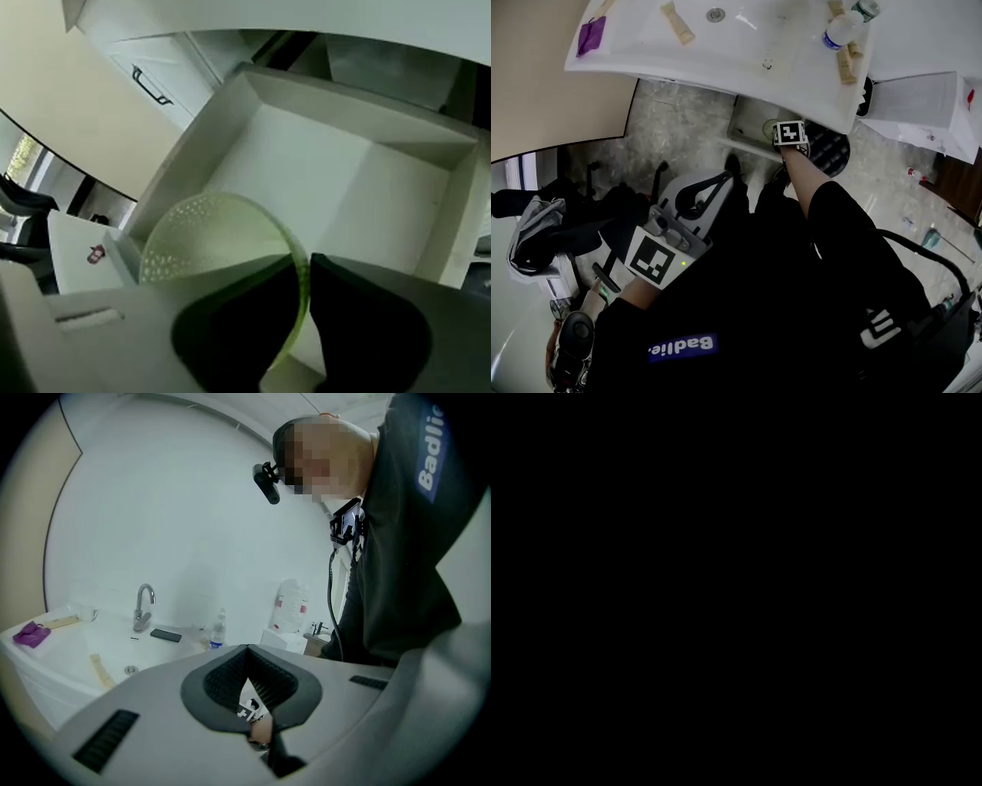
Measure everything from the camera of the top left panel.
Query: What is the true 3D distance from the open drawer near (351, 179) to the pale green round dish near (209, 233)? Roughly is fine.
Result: roughly 125 millimeters
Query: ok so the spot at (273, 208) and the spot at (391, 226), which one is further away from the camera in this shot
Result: The spot at (273, 208).
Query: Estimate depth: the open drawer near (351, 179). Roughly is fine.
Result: It's roughly 167 millimeters from the lens.
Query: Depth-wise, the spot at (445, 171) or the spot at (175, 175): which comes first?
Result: The spot at (445, 171) is nearer the lens.
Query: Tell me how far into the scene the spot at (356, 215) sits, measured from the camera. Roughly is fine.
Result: Depth: 161 millimeters.
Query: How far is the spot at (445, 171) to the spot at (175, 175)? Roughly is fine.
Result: approx 265 millimeters
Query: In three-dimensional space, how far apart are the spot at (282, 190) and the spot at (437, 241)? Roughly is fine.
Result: I get 143 millimeters.
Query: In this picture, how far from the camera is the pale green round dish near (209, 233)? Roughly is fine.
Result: 149 millimeters from the camera.
